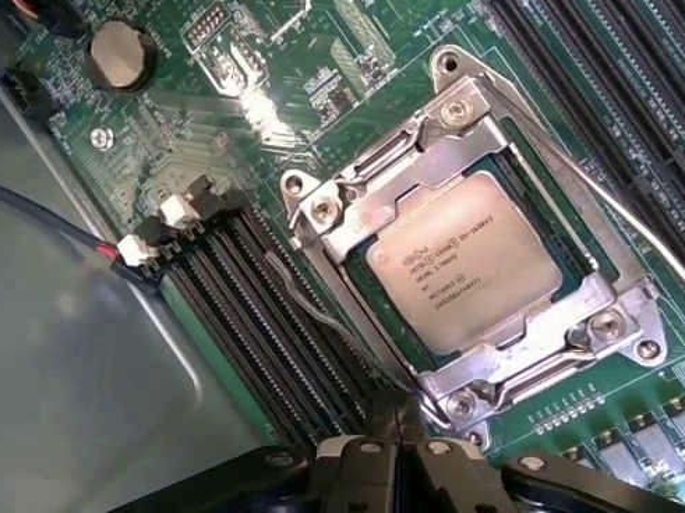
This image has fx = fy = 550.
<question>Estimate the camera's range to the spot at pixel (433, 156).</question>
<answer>14.6 cm</answer>
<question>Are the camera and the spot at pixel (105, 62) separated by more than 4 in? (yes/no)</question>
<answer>Yes</answer>
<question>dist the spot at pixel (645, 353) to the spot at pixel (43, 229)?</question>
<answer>17.8 cm</answer>
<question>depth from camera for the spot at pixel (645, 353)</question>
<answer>14.7 cm</answer>
